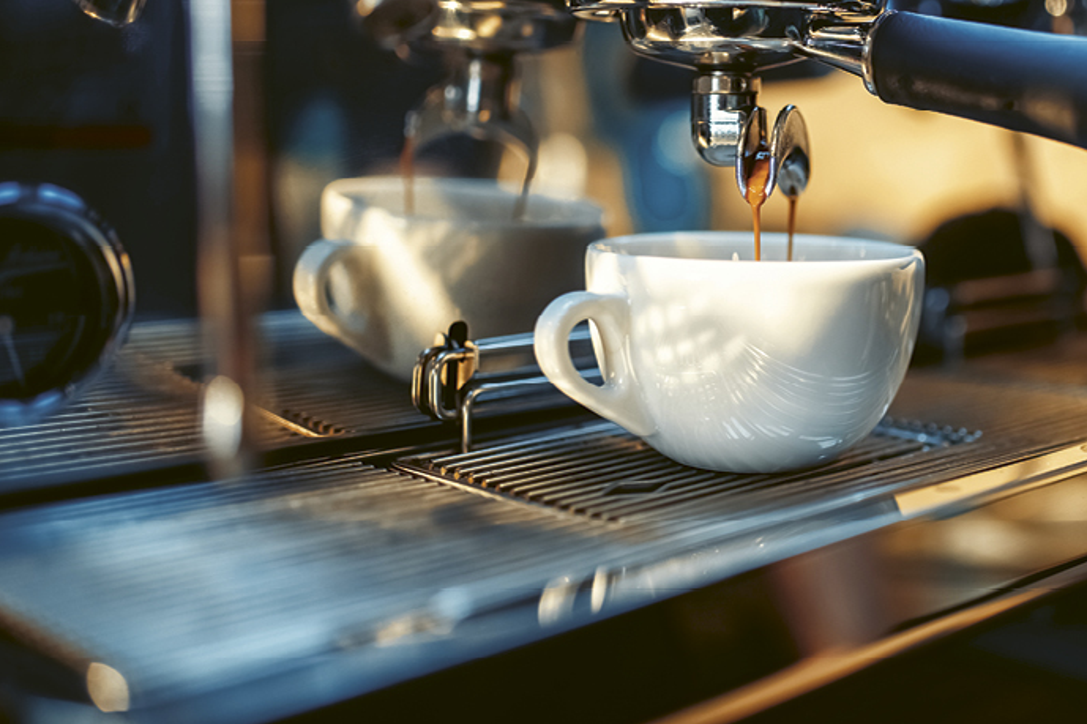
Determine the length of the cup rim at (745, 242). [inches]
3.6

Using depth, how far is the white espresso cup at (740, 344) from the cup rim at (745, 242), in inches?
3.9

The white espresso cup at (740, 344), length end to end, in inches?
3.8

